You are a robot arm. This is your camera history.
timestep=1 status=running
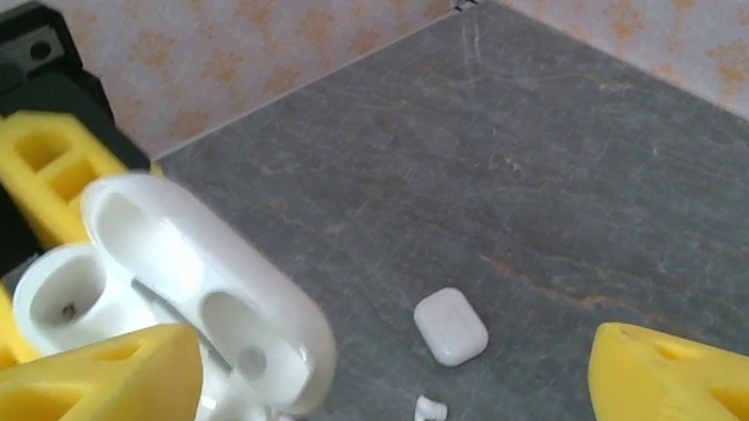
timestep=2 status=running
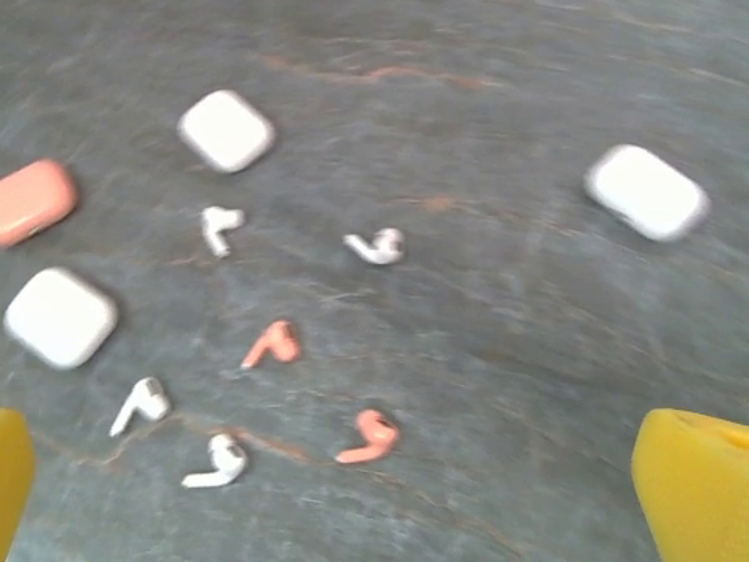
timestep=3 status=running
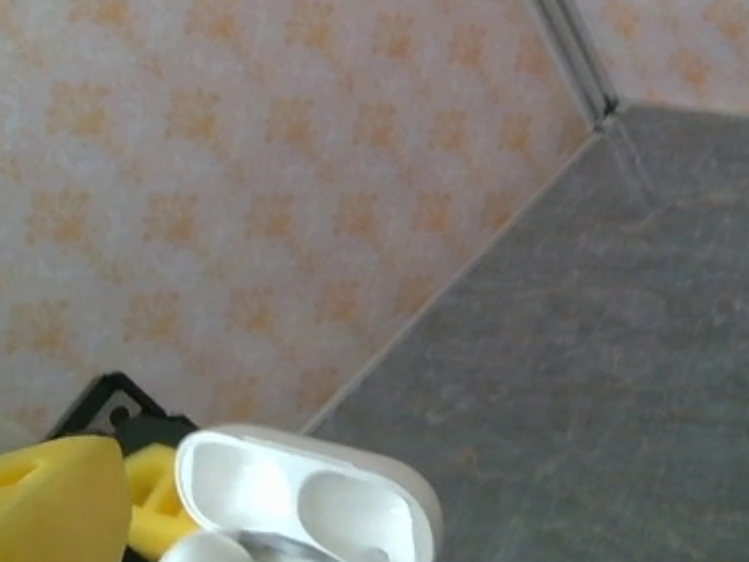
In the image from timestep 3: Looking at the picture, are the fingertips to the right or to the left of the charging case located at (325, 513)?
right
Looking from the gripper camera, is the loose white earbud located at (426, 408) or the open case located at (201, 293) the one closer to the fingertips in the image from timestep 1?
the open case
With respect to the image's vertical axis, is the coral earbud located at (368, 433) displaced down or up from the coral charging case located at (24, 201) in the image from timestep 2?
down
